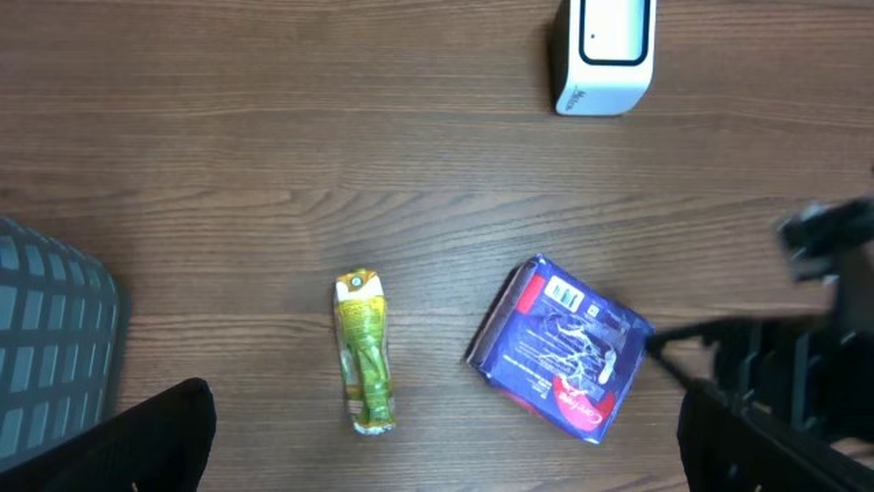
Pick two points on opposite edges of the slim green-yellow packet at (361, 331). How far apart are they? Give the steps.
True size ≈ 13.5 cm
Endpoints: (357, 271), (370, 433)
Size in the image = √((370 − 357)² + (433 − 271)²) = 163 px
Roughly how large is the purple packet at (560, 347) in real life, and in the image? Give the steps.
True size ≈ 13.4 cm
Endpoints: (495, 308), (628, 388)
Size in the image = √((628 − 495)² + (388 − 308)²) = 155 px
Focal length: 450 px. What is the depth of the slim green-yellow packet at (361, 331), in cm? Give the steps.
Depth = focal length × true size / size in the image = 450 × 13.5 / 163 = 37.3 cm
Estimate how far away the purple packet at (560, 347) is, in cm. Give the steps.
Depth = focal length × true size / size in the image = 450 × 13.4 / 155 = 38.9 cm
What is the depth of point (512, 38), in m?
0.51
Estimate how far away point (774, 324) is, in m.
0.24
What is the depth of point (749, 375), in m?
0.24
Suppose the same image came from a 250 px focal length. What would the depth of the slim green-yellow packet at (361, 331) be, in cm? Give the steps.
Depth = focal length × true size / size in the image = 250 × 13.5 / 163 = 20.7 cm
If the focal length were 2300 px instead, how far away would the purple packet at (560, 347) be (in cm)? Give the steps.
Depth = focal length × true size / size in the image = 2300 × 13.4 / 155 = 198.8 cm
